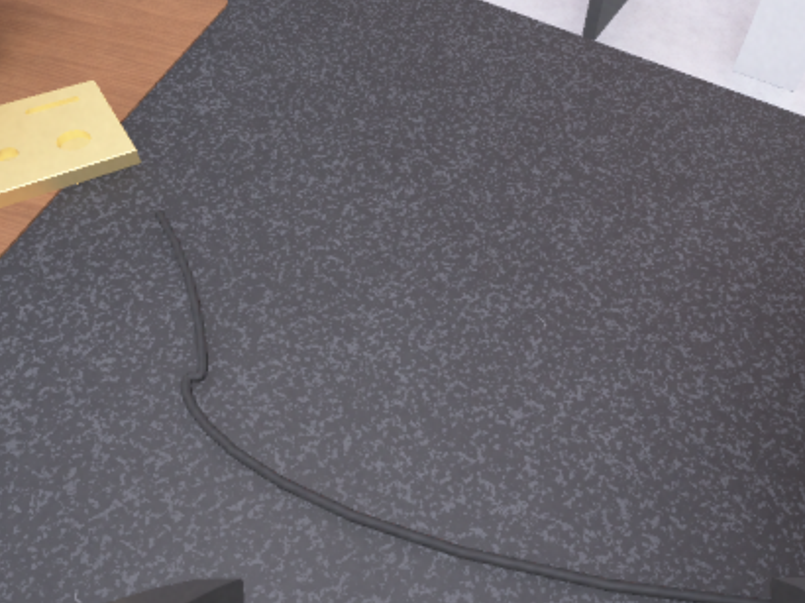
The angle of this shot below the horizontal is 51 deg.
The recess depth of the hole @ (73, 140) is 7 mm.
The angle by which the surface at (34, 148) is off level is 0 deg.
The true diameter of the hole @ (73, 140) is 22 mm.
